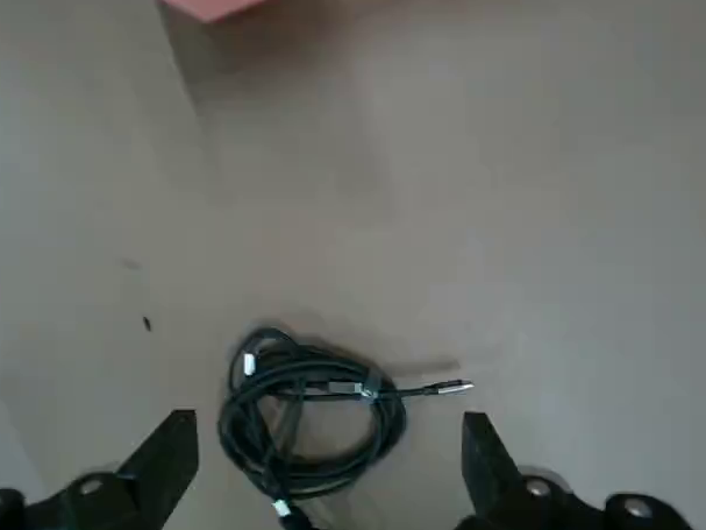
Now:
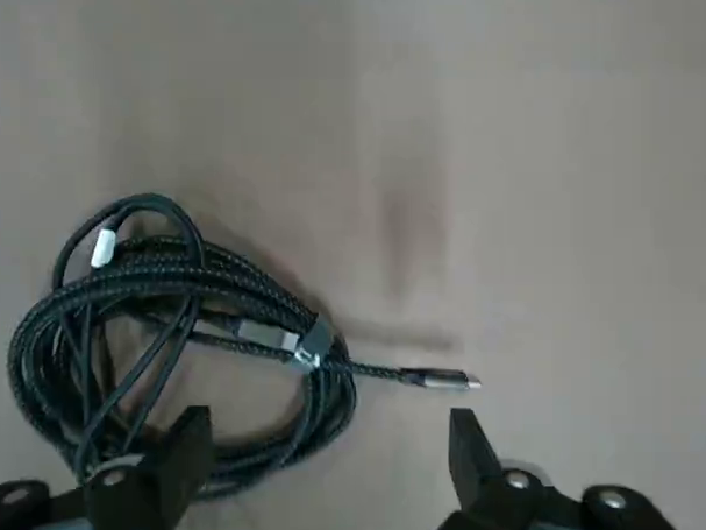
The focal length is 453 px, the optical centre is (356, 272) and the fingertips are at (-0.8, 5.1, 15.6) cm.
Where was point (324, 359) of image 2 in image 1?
[379, 393]
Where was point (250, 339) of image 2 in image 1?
[336, 392]
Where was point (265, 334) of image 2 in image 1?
[344, 387]
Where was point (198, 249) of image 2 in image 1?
[296, 351]
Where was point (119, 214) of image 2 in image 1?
[251, 343]
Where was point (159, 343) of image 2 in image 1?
[289, 407]
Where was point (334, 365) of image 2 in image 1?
[386, 395]
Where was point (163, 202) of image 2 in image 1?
[272, 331]
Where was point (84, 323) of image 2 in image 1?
[249, 406]
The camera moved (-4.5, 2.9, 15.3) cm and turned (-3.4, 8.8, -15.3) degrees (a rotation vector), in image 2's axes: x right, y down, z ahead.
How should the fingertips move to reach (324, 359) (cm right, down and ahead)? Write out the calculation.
Match in image 1: (379, 393)
Lens distortion: small
Corrected for the turn = (379, 393) rotated by (3.4, -8.8, 15.3) degrees = (281, 358)
Shift in x = 281 − 324 = -43 px
Pixels from centre = 281 − 356 = -75 px
Depth = (focal length × move right − pixels from centre × move ahead) / shift = (453 × (-4.5) − (-75) × 15.3) / (-43) = (-2038.5 − (-1147.5)) / (-43) = -891 / (-43) = 20.7 cm
Right of the camera = (x − centre x) × depth / focal length = (324 − 356) × 20.7 / 453 = -1.5 cm
Down from the camera = (y − centre y) × depth / focal length = (359 − 272) × 20.7 / 453 = 4.0 cm
Offset = (right, down, depth) − fingertips = (-1.5, 4.0, 20.7) − (-0.8, 5.1, 15.6) = (-0.7, -1.1, 5.1) cm
Is that point where the fingertips would close? no
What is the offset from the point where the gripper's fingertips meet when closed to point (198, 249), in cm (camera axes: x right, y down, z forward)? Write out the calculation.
Match in image 1: (296, 351)
Lens distortion: small
Corrected for the turn = (296, 351) rotated by (3.4, -8.8, 15.3) degrees = (209, 298)
Shift in y = 298 − 249 = 49 px
Pixels from centre = 298 − 272 = 26 px
Depth = (focal length × move down − pixels from centre × move ahead) / shift = (453 × 2.9 − 26 × 15.3) / 49 = (1313.7 − 397.8) / 49 = 915.9 / 49 = 18.7 cm
Right of the camera = (x − centre x) × depth / focal length = (198 − 356) × 18.7 / 453 = -6.5 cm
Down from the camera = (y − centre y) × depth / focal length = (249 − 272) × 18.7 / 453 = -0.9 cm
Offset = (right, down, depth) − fingertips = (-6.5, -0.9, 18.7) − (-0.8, 5.1, 15.6) = (-5.7, -6.0, 3.1) cm
Is that point where the fingertips would close? no
